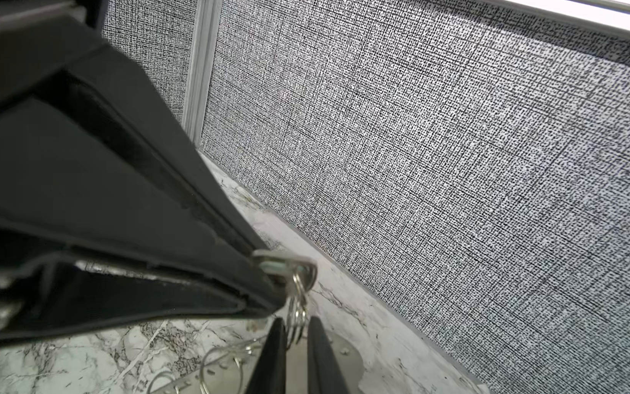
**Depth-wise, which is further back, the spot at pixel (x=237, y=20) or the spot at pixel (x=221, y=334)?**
The spot at pixel (x=237, y=20)

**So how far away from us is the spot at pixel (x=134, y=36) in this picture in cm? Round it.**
50 centimeters

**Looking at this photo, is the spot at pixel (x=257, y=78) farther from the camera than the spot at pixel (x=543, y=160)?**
Yes

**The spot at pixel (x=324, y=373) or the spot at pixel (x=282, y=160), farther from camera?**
The spot at pixel (x=282, y=160)

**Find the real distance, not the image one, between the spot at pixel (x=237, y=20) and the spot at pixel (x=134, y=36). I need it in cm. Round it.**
22 centimeters

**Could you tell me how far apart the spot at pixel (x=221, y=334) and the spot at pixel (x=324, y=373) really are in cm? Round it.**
32 centimeters

